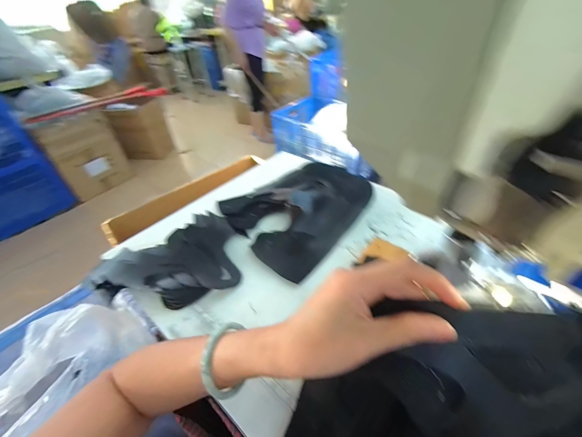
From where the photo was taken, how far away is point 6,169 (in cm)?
196.9

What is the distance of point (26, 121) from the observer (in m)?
1.96

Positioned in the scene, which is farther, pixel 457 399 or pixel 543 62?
pixel 457 399

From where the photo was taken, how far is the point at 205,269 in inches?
18.05

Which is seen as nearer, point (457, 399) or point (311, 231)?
point (457, 399)

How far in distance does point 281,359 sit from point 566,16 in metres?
0.21

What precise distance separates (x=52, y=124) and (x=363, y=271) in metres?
2.90

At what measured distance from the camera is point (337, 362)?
176mm

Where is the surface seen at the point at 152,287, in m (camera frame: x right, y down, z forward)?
(-0.217, 0.109, 0.420)

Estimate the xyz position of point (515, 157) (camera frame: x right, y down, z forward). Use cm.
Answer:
(8.6, -2.3, 10.3)

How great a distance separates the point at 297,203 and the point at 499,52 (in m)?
0.47

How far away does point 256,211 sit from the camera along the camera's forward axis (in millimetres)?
597

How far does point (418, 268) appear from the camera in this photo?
0.18 metres

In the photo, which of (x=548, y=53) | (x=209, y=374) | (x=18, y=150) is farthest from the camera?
(x=18, y=150)

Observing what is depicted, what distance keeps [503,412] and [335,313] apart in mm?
140

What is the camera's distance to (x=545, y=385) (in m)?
0.18

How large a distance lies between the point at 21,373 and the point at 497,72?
68.7 centimetres

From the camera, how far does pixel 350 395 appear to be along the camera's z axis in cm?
28.3

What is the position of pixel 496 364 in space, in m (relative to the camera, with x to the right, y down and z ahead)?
(0.145, 0.103, 0.189)

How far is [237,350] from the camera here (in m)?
0.22

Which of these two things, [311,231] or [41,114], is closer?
[311,231]

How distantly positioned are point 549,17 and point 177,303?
47.7cm

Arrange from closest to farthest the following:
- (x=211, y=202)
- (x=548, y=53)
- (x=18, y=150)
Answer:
(x=548, y=53) → (x=211, y=202) → (x=18, y=150)
